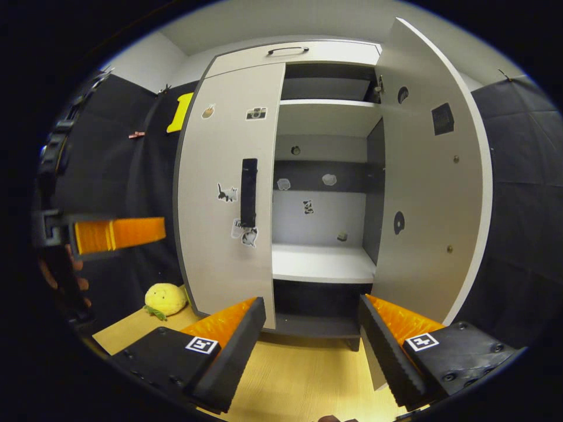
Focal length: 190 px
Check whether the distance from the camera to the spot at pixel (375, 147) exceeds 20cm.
Yes
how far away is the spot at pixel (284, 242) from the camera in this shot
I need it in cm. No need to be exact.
62cm
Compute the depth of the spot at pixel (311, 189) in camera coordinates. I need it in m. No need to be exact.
0.60m
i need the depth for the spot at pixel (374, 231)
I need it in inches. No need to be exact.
17in
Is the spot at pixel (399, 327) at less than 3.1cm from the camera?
No
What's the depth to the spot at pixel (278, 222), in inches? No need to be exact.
25in
